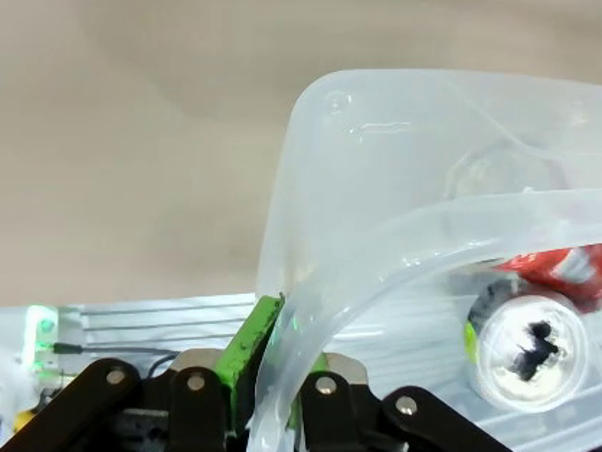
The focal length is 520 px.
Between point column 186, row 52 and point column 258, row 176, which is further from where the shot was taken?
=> Point column 258, row 176
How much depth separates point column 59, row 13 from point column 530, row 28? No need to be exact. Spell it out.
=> Eight centimetres
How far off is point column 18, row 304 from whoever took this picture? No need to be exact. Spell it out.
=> Thirty-seven centimetres
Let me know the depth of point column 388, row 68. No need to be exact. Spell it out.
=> Thirty-two centimetres
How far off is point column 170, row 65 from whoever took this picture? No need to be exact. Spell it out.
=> Twenty-eight centimetres
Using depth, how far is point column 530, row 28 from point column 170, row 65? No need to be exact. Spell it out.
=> Twenty-four centimetres
